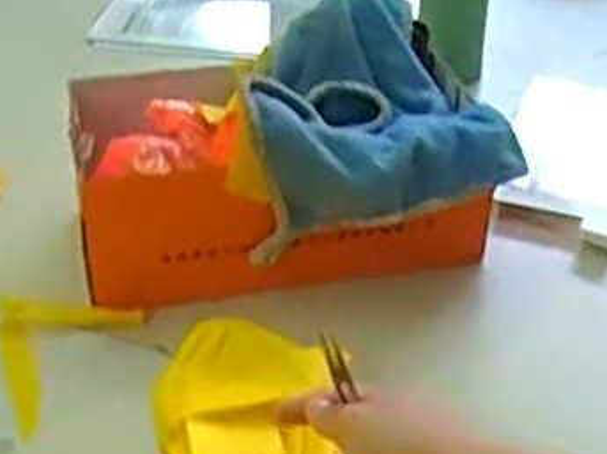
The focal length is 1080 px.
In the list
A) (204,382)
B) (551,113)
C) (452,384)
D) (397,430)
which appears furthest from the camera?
(551,113)

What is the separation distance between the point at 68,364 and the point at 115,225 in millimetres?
102

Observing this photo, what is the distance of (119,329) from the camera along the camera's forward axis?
2.570 ft

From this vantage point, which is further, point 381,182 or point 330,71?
point 330,71

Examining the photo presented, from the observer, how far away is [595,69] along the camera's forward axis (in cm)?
118.1

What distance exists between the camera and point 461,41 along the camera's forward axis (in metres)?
1.146

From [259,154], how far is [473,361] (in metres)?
0.240

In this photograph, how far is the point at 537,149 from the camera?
3.927ft

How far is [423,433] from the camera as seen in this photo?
503mm

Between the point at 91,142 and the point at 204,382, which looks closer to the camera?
the point at 204,382

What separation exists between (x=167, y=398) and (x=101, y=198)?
0.169 metres

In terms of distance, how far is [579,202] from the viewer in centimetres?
120.1

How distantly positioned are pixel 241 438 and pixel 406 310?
25.5cm

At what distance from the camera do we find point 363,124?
31.32 inches

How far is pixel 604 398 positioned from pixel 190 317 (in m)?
0.316

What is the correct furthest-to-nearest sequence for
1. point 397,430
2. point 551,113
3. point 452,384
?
point 551,113
point 452,384
point 397,430

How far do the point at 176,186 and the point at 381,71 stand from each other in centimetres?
21.0

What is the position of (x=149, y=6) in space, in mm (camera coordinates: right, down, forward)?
(-185, -267, 1321)

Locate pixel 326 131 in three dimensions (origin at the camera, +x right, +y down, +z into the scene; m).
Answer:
(0.016, -0.067, 0.760)

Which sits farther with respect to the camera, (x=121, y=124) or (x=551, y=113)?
(x=551, y=113)

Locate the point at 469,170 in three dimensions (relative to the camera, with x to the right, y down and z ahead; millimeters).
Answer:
(117, -40, 760)

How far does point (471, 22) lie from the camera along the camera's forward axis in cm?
111.9

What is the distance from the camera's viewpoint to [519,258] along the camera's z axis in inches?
33.78
